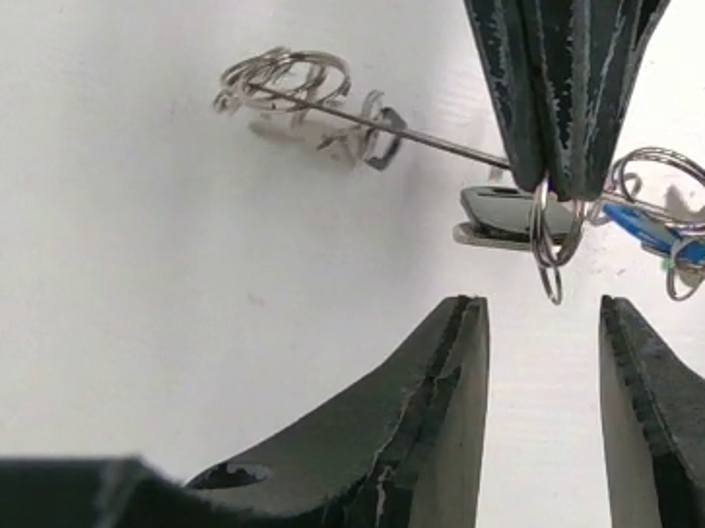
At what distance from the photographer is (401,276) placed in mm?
375

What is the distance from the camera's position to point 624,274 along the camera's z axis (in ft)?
1.228

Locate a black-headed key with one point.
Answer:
[503,212]

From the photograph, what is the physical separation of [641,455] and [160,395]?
32.5 cm

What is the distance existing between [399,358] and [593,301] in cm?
28.3

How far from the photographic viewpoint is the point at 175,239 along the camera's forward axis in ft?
1.222

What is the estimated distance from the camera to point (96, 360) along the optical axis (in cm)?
38.3

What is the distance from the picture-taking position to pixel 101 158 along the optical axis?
36.5 cm

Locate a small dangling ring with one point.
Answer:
(548, 249)

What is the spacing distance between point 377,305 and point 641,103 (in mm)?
148

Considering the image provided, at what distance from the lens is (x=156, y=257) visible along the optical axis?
0.374 meters

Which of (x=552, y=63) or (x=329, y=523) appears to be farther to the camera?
(x=552, y=63)

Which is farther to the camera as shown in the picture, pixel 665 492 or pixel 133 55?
pixel 133 55

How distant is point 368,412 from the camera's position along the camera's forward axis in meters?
0.095

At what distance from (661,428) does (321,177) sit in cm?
29.2

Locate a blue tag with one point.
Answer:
(655, 231)

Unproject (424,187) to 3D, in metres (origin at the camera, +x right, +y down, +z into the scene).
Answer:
(0.031, -0.033, 0.367)

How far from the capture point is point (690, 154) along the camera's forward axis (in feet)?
1.189

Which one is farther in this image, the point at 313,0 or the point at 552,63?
the point at 313,0

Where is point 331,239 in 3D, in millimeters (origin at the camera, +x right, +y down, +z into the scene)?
(-8, -11, 372)
